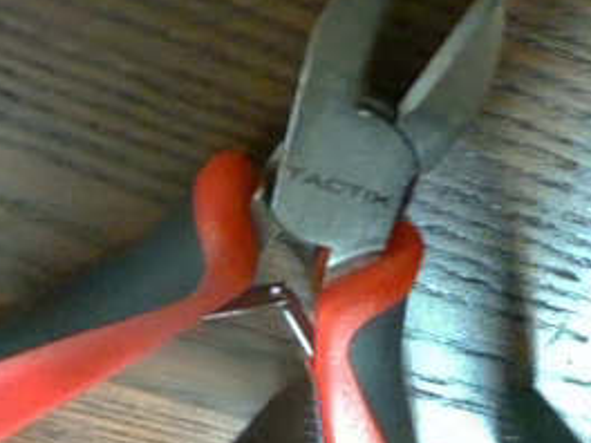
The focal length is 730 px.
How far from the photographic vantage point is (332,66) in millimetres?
65

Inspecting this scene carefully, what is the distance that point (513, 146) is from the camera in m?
0.08

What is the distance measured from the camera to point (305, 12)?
72mm

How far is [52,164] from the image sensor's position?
0.280ft

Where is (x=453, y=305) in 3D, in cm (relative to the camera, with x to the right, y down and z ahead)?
(2.0, 1.0, 9.0)

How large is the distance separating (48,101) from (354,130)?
3.5cm

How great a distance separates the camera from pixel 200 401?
103mm

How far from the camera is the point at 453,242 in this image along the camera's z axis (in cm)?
8.5

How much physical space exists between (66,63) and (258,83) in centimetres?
2.0

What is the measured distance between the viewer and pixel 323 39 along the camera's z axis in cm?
6.4

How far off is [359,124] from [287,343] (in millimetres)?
38

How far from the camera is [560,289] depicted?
87mm

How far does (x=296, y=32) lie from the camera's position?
0.07 metres

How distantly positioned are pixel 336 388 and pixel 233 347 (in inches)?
0.72

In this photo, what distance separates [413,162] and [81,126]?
3.7 cm

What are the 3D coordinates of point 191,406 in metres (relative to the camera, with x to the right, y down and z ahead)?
(-0.013, 0.025, 0.103)

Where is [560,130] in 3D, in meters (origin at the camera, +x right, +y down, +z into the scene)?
(0.029, -0.010, 0.076)
